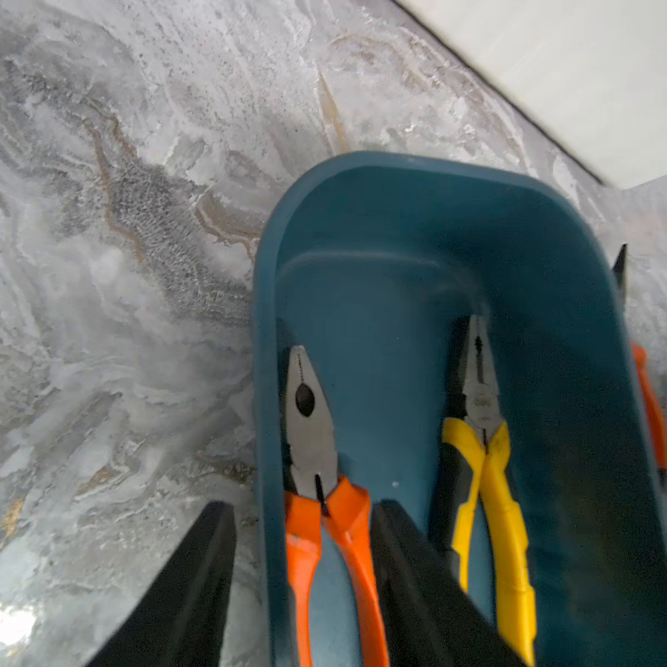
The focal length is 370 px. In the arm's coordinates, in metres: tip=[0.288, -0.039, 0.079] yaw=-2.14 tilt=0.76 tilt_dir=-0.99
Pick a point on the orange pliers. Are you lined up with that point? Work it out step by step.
Orange pliers: pixel (309, 426)
Spot straight below the gripper: (245, 475)
Offset right in the image ≈ 0.022 m
Offset up in the image ≈ 0.019 m
Image right, in the arm's axes = (cos(yaw), sin(yaw)) = (cos(-2.14), sin(-2.14)) = (-0.539, -0.842)
Image up, in the arm's axes = (-sin(yaw), cos(yaw)) = (0.842, -0.539)
Move = offset right * image right + offset up * image up = 0.022 * (-0.539, -0.842) + 0.019 * (0.842, -0.539) = (0.004, -0.029) m
Goal = tip + move = (0.288, -0.039) + (0.004, -0.029) = (0.292, -0.068) m
Distance to move = sqrt(0.004^2 + (-0.029)^2) = 0.029 m
Lined up (within 0.02 m)? 0.029 >= 0.02, so no
